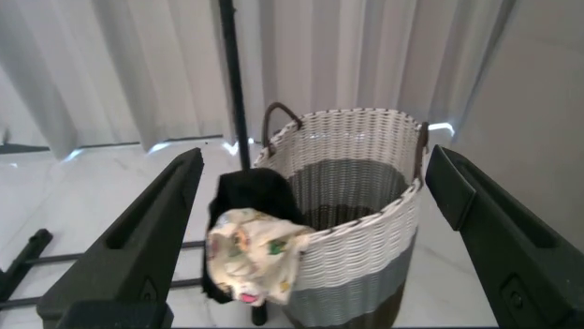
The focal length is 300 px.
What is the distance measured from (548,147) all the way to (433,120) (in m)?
0.714

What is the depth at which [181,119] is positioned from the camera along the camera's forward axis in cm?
149.7

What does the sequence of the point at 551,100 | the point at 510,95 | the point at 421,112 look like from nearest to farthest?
1. the point at 551,100
2. the point at 510,95
3. the point at 421,112

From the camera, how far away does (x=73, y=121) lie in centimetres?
143.2

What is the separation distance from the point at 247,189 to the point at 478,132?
1.162 metres

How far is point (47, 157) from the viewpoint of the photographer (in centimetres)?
138.7

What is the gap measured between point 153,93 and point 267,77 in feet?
1.749

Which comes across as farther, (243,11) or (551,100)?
(243,11)

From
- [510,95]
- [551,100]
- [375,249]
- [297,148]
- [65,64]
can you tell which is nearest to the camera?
[375,249]

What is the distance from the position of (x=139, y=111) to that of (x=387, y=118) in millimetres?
1137

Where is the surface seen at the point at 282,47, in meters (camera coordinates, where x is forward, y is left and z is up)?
(1.318, 0.043, 0.511)

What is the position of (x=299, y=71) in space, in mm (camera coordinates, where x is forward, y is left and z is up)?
(1392, -36, 426)

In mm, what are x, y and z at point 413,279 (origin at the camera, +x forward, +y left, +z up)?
(865, -348, -331)

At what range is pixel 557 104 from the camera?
92.2 cm

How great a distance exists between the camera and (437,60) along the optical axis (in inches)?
56.65

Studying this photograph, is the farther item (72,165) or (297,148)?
(72,165)

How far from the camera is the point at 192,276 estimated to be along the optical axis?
876 millimetres

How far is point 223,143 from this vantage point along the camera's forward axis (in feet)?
4.868

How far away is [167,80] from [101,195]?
572 millimetres

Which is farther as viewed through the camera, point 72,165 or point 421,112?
point 421,112

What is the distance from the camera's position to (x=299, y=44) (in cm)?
131.7

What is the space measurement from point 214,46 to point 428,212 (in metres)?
1.093

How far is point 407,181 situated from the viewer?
0.721m
